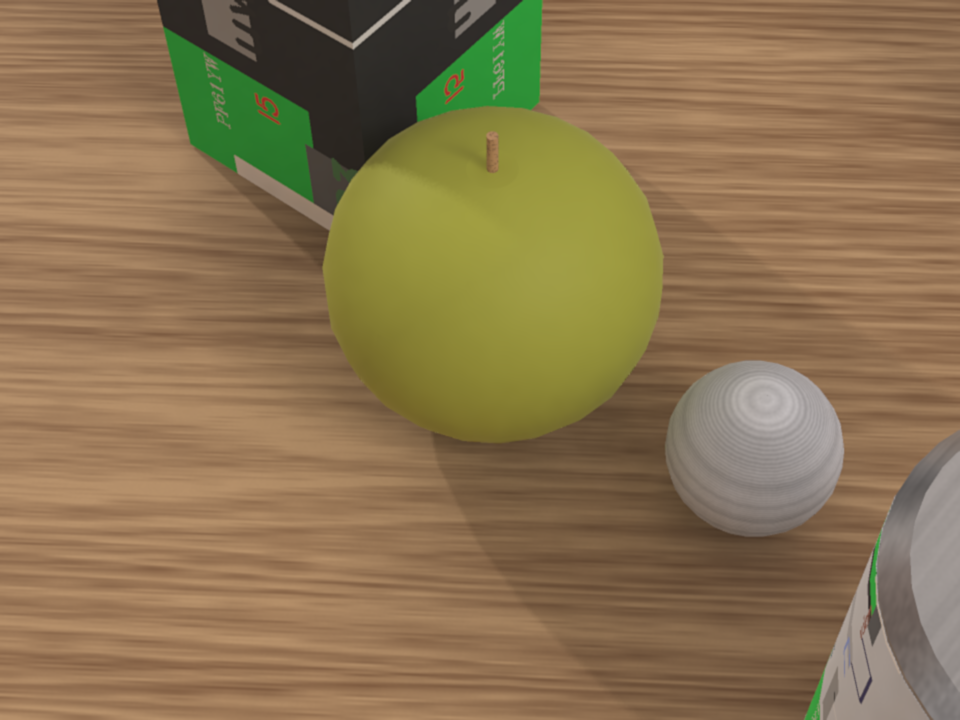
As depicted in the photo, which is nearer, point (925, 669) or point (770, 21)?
point (925, 669)

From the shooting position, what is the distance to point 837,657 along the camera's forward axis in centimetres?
26.8

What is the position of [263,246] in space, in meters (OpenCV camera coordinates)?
(-0.058, -0.030, 0.415)

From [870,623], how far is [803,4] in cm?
27.2

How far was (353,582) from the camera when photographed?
14.03 inches

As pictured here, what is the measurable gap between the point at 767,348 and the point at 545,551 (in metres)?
0.081

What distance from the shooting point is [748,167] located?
0.429 meters

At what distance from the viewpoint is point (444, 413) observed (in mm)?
342

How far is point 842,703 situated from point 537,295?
107 millimetres

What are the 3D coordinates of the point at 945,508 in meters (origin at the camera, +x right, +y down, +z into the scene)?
(0.072, 0.023, 0.240)

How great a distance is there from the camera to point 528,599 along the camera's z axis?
0.353 metres

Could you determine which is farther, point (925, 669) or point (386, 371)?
point (386, 371)

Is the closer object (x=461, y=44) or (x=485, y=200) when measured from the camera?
(x=485, y=200)

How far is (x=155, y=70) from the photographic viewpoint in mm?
454

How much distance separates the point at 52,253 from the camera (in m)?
0.414

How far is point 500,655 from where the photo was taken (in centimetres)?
34.5

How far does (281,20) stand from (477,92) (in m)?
0.067
